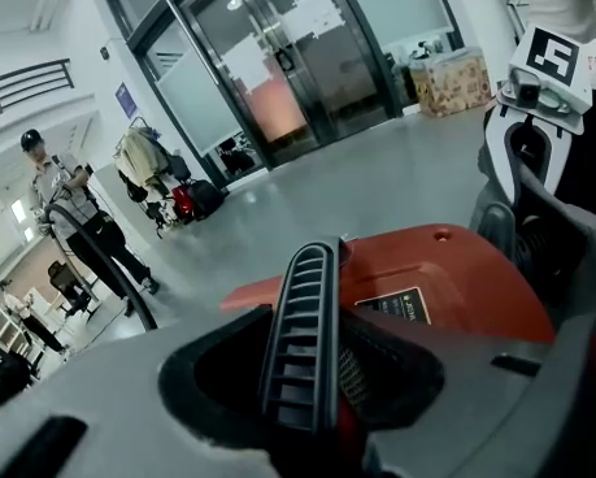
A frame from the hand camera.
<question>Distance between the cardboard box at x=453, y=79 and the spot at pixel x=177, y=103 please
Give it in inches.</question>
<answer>129.2 in</answer>
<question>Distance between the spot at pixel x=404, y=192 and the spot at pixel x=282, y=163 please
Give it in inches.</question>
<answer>75.0 in</answer>
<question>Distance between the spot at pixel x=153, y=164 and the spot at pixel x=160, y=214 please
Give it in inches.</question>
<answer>37.1 in</answer>
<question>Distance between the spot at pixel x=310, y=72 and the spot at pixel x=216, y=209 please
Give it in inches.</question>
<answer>78.5 in</answer>
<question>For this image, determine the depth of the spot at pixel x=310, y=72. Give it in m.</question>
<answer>1.640 m</answer>
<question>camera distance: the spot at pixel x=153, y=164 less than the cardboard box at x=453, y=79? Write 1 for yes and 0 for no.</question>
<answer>0</answer>
